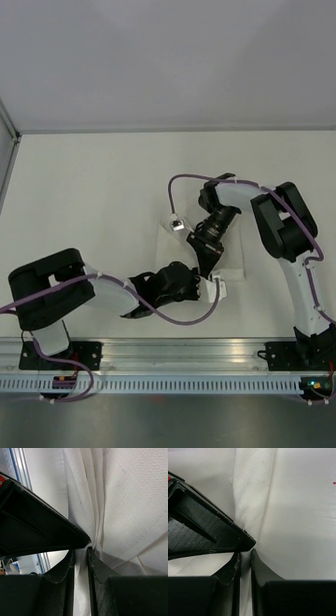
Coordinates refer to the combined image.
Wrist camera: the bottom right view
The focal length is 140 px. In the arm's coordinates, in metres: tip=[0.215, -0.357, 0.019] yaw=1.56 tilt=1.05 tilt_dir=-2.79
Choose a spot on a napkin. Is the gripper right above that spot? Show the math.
Napkin: at (252, 491)
Where the gripper would land: (245, 552)
Offset right in the picture: about 0.013 m
Offset up in the picture: about 0.061 m
Picture right, in the arm's axes = (cos(yaw), sin(yaw)) = (cos(1.56), sin(1.56)) = (0.011, 1.000)
Picture up, in the arm's axes = (-sin(yaw), cos(yaw)) = (-1.000, 0.011)
Move = offset right * picture right + offset up * picture up = 0.013 * (0.011, 1.000) + 0.061 * (-1.000, 0.011) = (-0.061, 0.014) m
Target = tip + move = (0.215, -0.357) + (-0.061, 0.014) = (0.154, -0.343) m
Length of the move = sqrt((-0.061)^2 + 0.014^2) = 0.063 m
Lined up (within 0.02 m)? 0.063 >= 0.02, so no
